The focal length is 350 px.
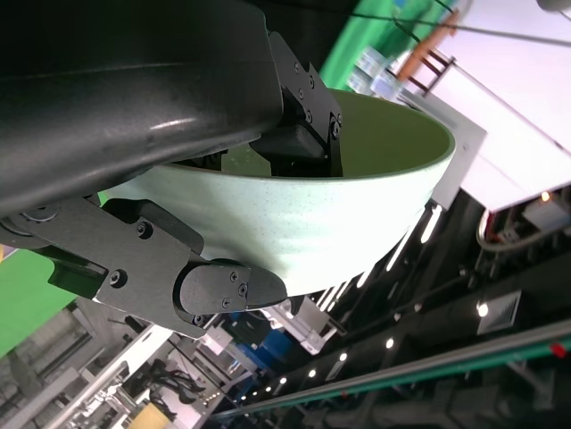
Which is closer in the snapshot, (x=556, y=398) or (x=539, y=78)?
(x=539, y=78)

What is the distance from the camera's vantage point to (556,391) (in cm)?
299.3

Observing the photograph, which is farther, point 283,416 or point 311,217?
point 283,416

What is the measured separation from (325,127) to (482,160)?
224.4cm

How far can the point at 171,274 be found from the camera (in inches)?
3.73

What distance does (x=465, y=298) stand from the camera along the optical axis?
4651 millimetres

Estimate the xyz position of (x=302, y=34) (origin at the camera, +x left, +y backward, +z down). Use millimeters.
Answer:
(-27, -792, -412)

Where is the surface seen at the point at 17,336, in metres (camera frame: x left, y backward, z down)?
(0.453, -0.572, 0.200)

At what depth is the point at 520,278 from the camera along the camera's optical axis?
158.19 inches

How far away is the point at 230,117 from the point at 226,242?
5.9cm

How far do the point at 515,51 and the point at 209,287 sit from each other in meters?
1.995

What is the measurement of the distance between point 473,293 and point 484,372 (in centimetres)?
118.5

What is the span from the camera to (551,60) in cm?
154.8

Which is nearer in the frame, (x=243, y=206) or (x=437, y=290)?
(x=243, y=206)

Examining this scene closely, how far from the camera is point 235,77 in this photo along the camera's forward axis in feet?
0.259

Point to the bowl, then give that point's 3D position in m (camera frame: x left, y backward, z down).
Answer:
(338, 223), at (-0.016, -0.122, 0.003)

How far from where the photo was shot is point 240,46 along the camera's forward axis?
0.080m

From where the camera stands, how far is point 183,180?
0.107m
